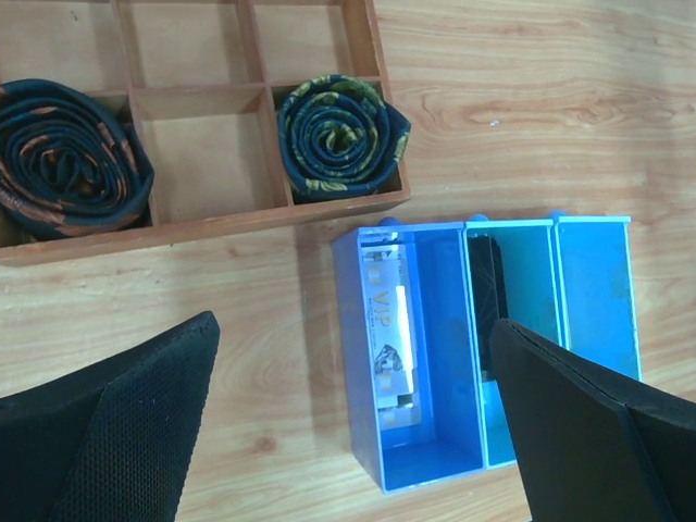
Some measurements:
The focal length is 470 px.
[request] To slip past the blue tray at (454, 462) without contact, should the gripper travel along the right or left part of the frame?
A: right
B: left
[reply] B
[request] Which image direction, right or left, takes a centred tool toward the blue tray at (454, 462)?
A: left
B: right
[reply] B
